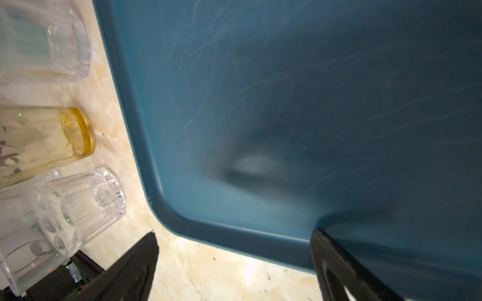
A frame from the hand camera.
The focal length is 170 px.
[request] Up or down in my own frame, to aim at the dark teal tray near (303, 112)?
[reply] up
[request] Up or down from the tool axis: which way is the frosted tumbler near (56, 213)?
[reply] down
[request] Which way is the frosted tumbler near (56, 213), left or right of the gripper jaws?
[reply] left
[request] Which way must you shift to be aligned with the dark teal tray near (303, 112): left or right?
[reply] right
